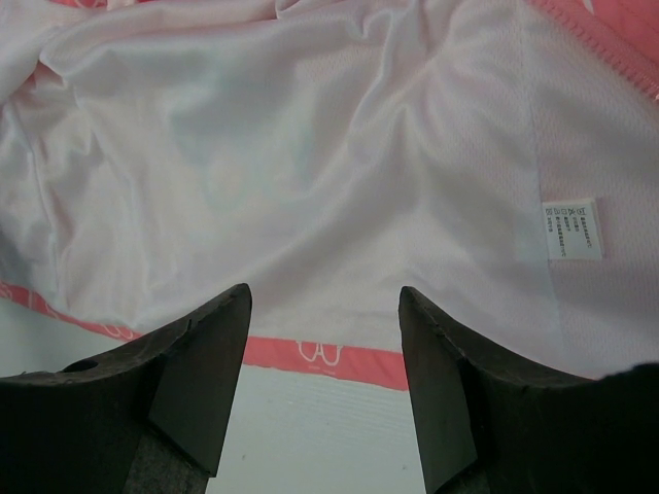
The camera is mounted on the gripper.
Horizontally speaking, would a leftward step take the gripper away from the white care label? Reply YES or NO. YES.
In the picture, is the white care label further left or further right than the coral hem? Right.
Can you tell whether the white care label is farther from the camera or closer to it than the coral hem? Closer.
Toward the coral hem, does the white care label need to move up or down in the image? Down.
